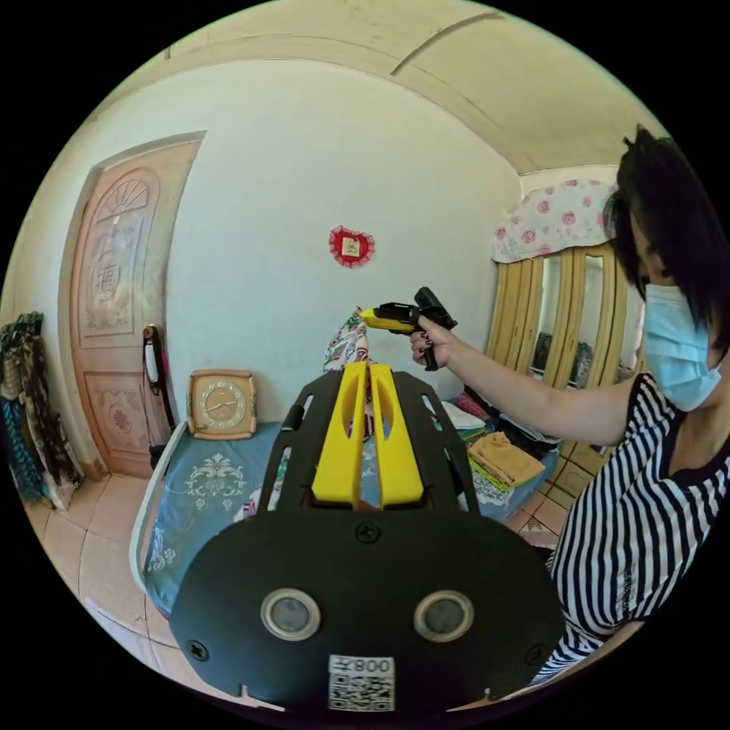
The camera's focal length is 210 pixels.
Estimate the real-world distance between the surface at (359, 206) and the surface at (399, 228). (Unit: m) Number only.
0.291

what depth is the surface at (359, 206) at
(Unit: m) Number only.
1.025

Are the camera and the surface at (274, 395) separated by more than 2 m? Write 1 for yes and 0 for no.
0

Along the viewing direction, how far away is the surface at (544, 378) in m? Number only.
1.275

